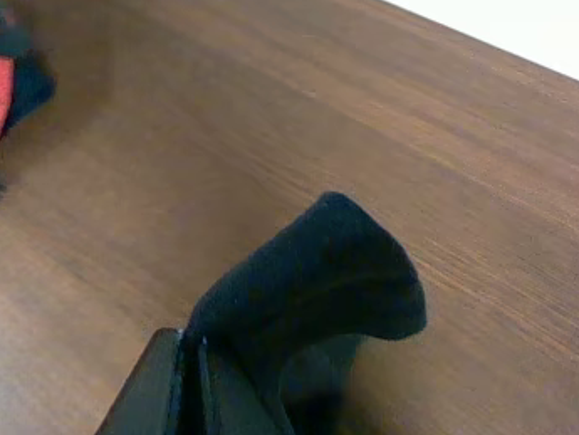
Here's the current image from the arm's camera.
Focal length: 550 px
depth of the surface at (504,370)
=> Around 17.5 inches.
The surface at (27,214) — depth?
=> Around 19.3 inches.
I'm checking: the surface at (318,408) further than 30 inches from the camera? (yes/no)
=> No.
Of the surface at (14,69) and the surface at (254,7), which sits deeper in the scene?
=> The surface at (254,7).
Estimate depth: the surface at (428,183).
=> Around 20.0 inches.
What's the camera depth reading for the surface at (571,388)?
=> Around 17.4 inches.
